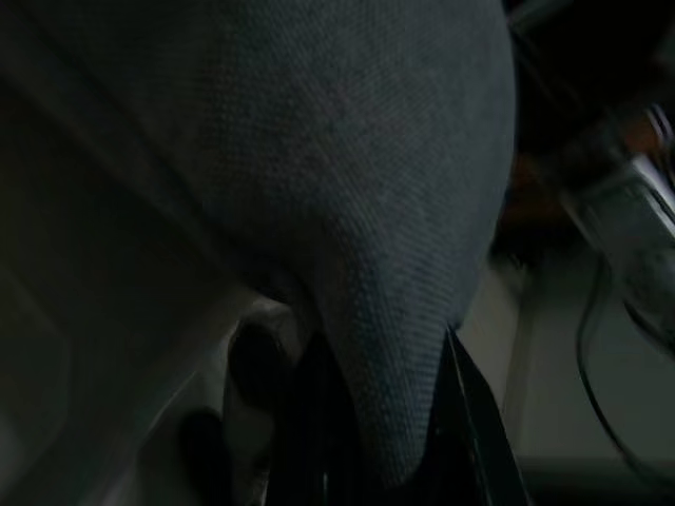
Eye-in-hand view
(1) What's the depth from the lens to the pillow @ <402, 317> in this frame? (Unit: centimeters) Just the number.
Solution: 6.4
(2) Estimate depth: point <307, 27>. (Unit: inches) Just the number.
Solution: 2.5
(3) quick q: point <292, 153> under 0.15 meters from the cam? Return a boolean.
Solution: True
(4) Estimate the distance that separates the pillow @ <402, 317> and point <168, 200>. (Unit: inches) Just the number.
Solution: 1.9
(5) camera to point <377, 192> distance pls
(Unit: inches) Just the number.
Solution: 2.5
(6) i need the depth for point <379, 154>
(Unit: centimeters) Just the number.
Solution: 6.4
